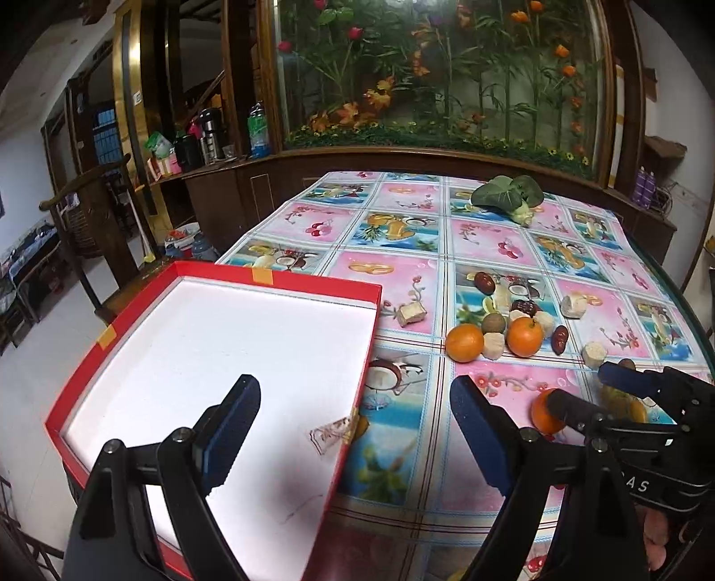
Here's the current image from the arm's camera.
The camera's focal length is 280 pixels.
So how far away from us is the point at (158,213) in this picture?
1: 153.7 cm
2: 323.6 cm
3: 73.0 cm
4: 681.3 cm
1: 153.7 cm
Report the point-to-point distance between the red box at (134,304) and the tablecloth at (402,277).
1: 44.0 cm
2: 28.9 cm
2: 28.9 cm
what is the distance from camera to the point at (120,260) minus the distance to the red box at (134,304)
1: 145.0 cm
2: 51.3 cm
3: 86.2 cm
2: 51.3 cm
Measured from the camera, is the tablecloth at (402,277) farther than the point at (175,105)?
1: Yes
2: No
2: No
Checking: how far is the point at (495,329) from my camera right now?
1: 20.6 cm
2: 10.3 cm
1: 20.6 cm
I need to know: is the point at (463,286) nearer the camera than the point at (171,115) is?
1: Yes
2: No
1: Yes
